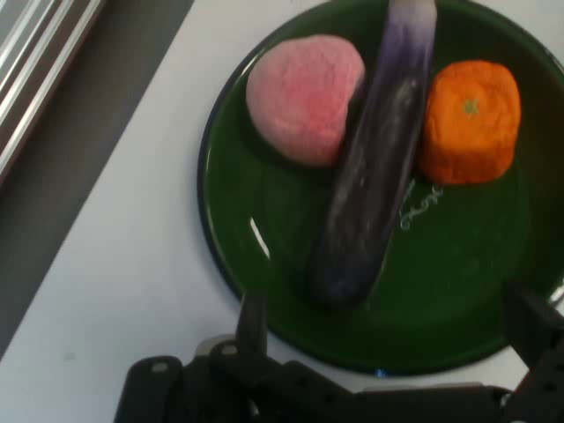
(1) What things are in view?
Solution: Toy peach, eggplant, orange, plate, gripper
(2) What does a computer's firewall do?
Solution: Filters network traffic
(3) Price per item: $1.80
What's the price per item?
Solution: The price per item is $1.80.
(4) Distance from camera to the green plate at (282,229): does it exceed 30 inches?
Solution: No.
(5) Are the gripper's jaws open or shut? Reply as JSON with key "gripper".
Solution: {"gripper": "open"}
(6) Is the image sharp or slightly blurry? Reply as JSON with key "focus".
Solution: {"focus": "slightly blurry"}
